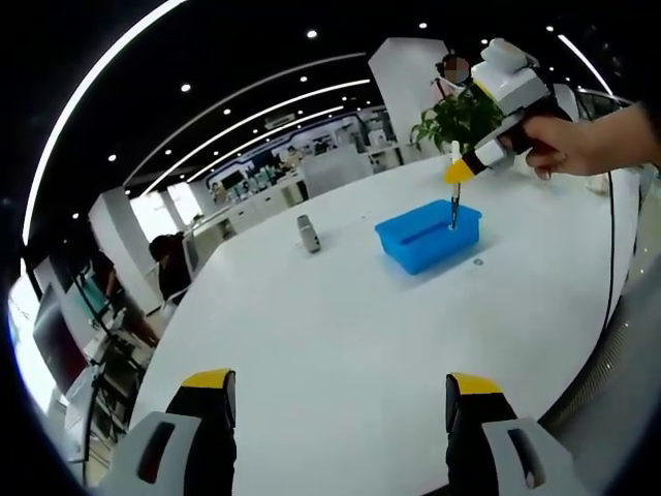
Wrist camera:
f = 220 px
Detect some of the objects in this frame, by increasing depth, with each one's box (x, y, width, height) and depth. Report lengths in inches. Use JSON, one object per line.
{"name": "blue plastic bin", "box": [375, 200, 106, 75], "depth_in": 15.9}
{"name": "green potted plant", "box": [411, 86, 92, 67], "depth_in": 17.7}
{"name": "gray cylindrical object", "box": [297, 215, 24, 38], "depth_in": 19.6}

